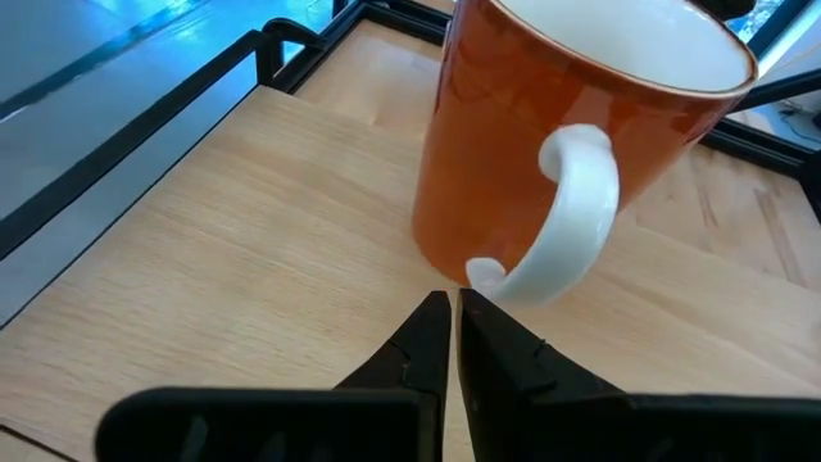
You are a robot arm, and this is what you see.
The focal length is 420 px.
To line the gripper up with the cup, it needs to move 3.0 centimetres to the right.
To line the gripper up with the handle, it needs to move 1.9 centimetres to the right.
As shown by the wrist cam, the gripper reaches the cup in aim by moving up.
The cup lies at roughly 9.2 centimetres from the camera.
